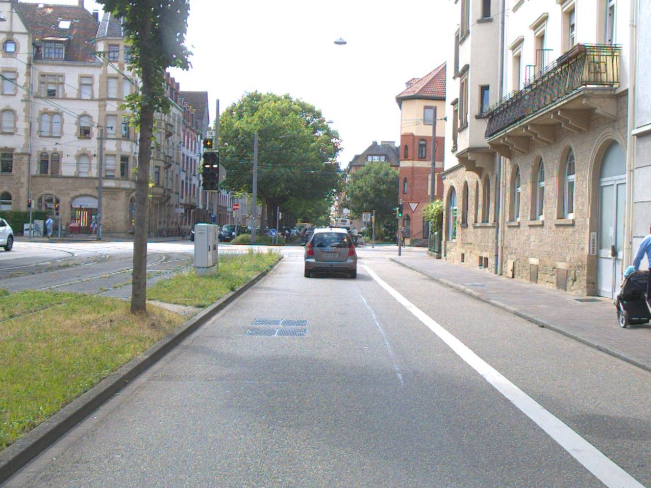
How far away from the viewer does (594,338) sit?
1245 centimetres

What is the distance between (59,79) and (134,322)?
237 ft

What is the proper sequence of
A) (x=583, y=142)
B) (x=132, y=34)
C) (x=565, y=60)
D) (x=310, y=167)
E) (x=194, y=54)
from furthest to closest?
(x=310, y=167), (x=583, y=142), (x=565, y=60), (x=194, y=54), (x=132, y=34)

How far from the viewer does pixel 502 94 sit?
29713mm

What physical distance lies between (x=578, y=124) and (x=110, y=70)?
6472 centimetres

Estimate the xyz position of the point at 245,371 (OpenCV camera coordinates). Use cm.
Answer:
(-88, 133, 902)

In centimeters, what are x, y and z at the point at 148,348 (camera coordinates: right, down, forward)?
(-210, 118, 985)

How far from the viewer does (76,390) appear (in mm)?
7313

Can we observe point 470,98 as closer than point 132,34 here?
No

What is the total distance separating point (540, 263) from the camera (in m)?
24.8

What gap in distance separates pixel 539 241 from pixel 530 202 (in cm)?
162

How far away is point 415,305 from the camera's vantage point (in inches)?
693

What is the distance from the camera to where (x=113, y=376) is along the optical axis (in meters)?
8.06

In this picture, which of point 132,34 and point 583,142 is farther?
point 583,142

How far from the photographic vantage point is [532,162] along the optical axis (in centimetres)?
2593

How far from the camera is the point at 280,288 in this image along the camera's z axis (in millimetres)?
21855

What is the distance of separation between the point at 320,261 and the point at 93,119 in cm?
5737

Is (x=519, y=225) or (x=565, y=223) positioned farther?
(x=519, y=225)

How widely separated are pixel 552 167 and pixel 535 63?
3.90 meters

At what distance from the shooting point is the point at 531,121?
23.2 metres

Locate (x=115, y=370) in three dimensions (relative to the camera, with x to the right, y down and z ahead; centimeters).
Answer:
(-209, 120, 827)

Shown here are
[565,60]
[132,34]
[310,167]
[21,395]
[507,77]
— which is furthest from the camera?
[310,167]

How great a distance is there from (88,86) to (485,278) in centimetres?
5977
